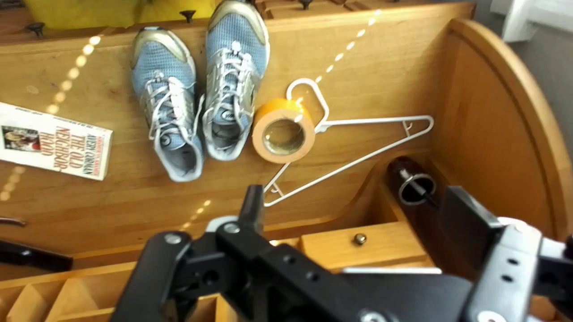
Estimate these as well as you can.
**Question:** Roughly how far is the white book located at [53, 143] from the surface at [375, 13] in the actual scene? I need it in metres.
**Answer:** 0.616 metres.

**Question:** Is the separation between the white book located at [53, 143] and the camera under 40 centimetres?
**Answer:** No.

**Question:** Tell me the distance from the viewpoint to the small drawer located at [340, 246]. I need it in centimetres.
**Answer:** 58.7 centimetres.

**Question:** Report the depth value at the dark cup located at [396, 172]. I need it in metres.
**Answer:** 0.692 metres.

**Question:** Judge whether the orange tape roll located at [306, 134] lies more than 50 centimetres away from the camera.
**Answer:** Yes.

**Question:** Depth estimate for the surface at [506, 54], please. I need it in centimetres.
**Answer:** 47.4 centimetres.

